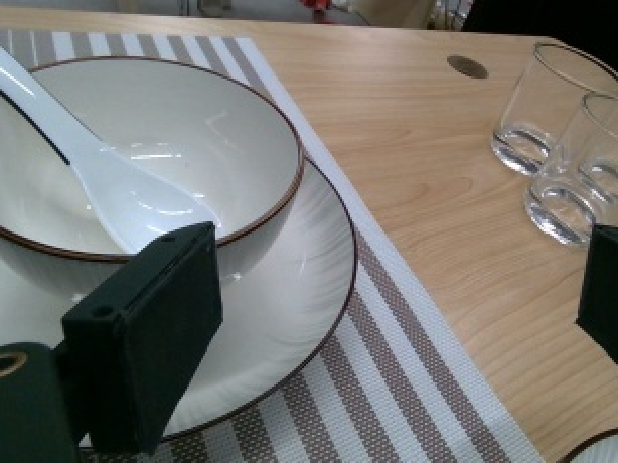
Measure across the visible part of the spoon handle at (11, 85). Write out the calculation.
Physical size ≈ 1.2 cm
Endpoints: (3, 95), (24, 71)
Size in pixels = √((24 − 3)² + (95 − 71)²) = 32 px
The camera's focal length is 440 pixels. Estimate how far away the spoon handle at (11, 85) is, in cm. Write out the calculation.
Depth = focal length × physical size / size in pixels = 440 × 1.2 / 32 = 16.5 cm
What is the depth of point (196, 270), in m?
0.08
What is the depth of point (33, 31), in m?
0.31
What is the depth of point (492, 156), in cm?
36.3
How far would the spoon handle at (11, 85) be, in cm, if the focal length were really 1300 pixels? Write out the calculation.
Depth = focal length × physical size / size in pixels = 1300 × 1.2 / 32 = 48.8 cm
